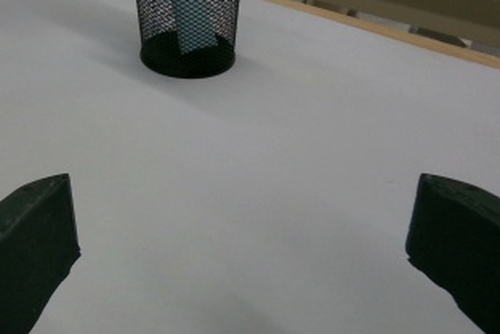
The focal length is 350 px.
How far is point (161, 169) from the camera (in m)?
0.203
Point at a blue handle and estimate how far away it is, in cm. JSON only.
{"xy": [186, 8], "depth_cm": 24.6}
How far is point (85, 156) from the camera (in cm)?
20.7
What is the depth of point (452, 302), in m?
0.152
